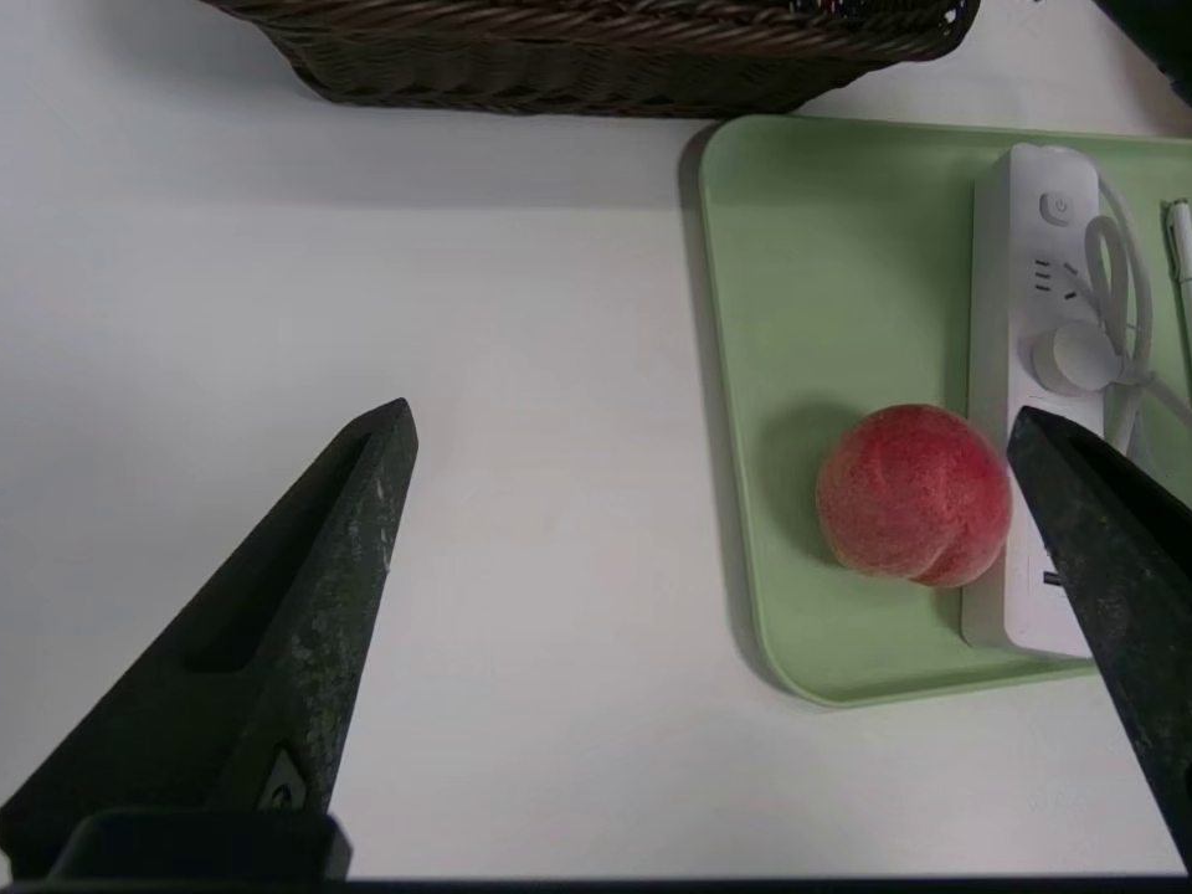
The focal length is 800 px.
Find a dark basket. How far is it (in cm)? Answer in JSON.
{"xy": [767, 76], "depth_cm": 33.3}
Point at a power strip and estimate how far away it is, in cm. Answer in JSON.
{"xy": [1038, 203], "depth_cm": 37.2}
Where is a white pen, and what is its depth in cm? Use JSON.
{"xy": [1176, 212], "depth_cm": 42.2}
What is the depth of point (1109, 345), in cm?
34.1
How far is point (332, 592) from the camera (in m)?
0.09
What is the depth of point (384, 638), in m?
0.30
